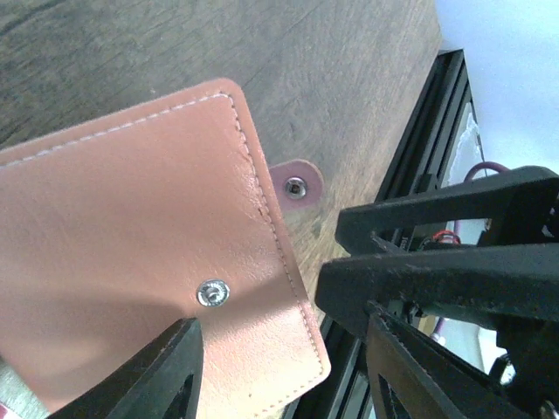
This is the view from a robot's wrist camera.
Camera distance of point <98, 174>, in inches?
3.0 inches

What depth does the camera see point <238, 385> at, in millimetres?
106 millimetres

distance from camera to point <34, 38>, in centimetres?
9.8 centimetres

